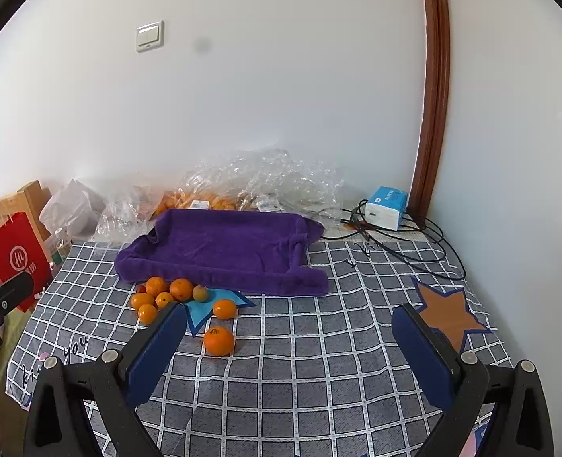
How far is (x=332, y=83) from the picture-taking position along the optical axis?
1.816 feet

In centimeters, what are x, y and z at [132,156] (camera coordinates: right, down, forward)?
(-46.4, -22.5, 64.3)

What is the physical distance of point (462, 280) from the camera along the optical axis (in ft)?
1.354

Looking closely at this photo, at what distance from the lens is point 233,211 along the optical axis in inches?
22.20

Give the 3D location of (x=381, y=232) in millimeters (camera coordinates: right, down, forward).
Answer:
(242, 8, 558)

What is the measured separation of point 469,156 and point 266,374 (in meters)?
0.622

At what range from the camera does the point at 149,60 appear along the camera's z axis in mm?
495

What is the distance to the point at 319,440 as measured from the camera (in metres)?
0.197

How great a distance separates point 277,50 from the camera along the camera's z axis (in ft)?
1.666

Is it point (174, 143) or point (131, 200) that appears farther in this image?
point (174, 143)

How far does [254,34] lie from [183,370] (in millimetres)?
720

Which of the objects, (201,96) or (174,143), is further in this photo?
(174,143)

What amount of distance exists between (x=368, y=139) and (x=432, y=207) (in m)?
0.281

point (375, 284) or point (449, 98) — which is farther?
point (449, 98)

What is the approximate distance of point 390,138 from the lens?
24.54 inches

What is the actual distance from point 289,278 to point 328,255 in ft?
0.410

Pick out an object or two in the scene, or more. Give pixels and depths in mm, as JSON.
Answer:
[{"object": "purple towel", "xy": [225, 246], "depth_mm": 504}, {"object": "blue-white box", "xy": [386, 207], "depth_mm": 547}]

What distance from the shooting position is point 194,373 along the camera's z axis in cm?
26.7
